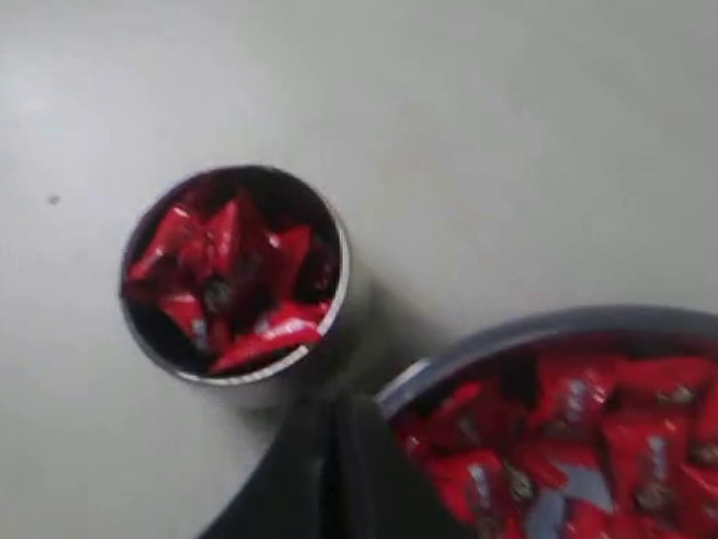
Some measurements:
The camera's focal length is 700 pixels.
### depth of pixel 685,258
Approximately 266 millimetres.

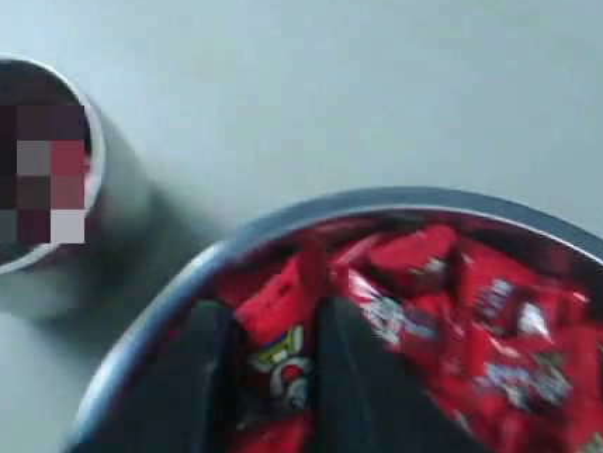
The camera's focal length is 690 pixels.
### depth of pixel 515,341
Approximately 237 millimetres.

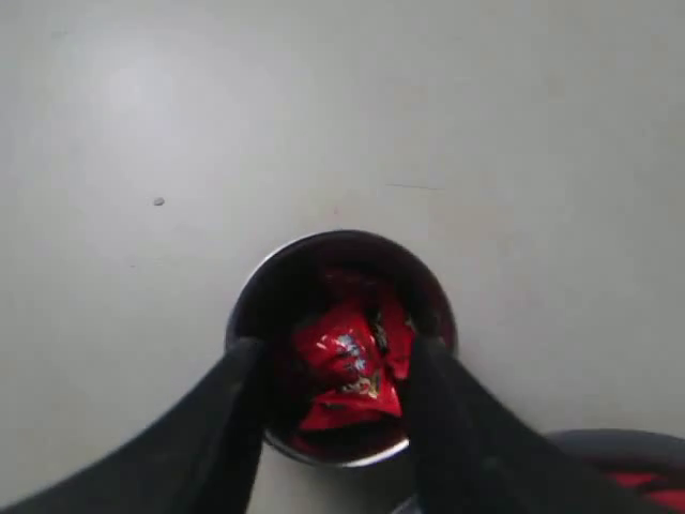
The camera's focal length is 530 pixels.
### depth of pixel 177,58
Approximately 262 millimetres.

